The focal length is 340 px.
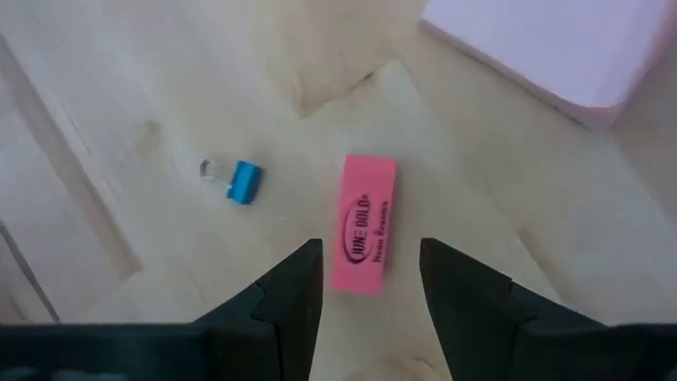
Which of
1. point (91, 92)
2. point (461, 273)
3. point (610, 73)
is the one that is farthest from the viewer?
point (91, 92)

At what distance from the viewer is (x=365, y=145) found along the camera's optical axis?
0.447 feet

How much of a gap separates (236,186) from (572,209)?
0.425 feet

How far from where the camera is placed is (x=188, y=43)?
0.143 meters

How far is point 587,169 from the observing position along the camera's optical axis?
0.128m

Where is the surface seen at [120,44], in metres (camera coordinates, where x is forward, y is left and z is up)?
(0.146, 0.095, 0.064)

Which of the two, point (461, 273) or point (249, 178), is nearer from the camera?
point (461, 273)

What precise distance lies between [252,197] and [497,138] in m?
0.099

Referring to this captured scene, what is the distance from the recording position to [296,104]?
0.139m

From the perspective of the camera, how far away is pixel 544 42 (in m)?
0.120

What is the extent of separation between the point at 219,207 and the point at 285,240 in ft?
0.101

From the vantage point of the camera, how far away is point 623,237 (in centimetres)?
12.7

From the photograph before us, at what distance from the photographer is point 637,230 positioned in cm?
12.6

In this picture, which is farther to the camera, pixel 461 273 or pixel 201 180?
pixel 201 180

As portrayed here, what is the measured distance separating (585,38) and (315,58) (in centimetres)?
9.7

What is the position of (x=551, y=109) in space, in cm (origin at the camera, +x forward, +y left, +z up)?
(13.0, -8.0, 3.2)

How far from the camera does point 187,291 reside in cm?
14.3
